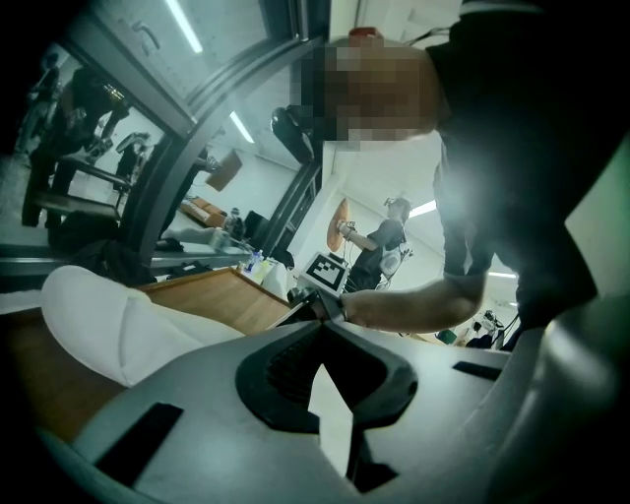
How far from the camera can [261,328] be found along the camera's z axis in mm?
316

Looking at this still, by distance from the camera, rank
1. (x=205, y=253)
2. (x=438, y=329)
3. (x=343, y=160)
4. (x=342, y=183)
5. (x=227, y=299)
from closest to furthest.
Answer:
1. (x=438, y=329)
2. (x=227, y=299)
3. (x=205, y=253)
4. (x=343, y=160)
5. (x=342, y=183)

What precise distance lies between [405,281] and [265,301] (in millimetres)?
4485

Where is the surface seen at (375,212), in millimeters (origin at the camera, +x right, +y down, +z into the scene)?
(1636, -1124, 3966)

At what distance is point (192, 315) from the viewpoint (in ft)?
0.70

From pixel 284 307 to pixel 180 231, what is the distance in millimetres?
1466

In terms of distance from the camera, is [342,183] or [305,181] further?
[342,183]

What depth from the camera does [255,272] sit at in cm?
138.9

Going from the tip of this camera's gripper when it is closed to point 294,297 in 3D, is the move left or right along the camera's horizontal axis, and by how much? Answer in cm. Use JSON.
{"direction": "left", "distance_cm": 4.5}

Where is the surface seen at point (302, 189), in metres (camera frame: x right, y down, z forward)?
(-0.223, -0.937, 2.124)

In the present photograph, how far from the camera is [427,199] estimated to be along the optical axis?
2.50 metres

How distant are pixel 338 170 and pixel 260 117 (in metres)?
2.02

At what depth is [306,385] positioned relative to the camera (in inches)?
3.08

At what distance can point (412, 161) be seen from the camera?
194.6 cm

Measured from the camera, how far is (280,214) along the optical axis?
6.803 ft

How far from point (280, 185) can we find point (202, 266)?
344.2 cm

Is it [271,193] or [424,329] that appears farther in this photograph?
[271,193]

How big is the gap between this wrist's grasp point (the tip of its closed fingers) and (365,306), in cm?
13.2

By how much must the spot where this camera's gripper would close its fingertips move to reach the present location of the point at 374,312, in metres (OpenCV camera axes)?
(0.083, 0.044, 0.108)

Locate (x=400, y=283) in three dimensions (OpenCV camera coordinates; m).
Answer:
(2.387, 0.934, 3.929)

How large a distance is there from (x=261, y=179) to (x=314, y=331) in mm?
4356

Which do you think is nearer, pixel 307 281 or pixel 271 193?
pixel 307 281

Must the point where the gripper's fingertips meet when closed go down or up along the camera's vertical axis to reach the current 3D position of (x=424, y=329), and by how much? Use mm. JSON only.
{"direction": "down", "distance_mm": 79}

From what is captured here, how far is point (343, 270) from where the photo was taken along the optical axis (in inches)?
9.58

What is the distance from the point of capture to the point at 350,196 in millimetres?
3955

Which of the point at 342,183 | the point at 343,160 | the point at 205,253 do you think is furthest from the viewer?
the point at 342,183

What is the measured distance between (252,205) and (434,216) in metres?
4.45
